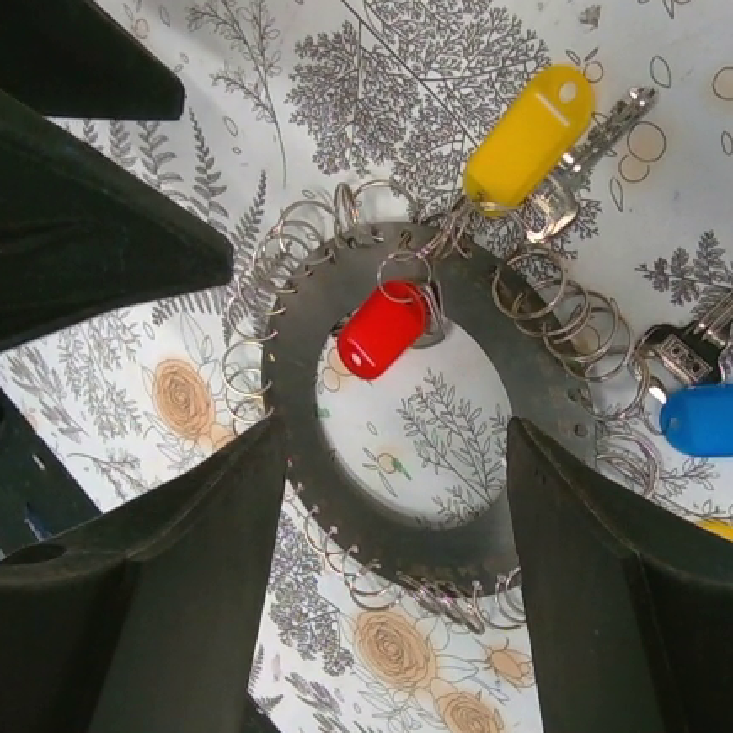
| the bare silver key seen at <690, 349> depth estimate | 0.188 m. |
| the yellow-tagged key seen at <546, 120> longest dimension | 0.045 m. |
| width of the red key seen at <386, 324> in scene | 0.021 m. |
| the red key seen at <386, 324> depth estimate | 0.230 m. |
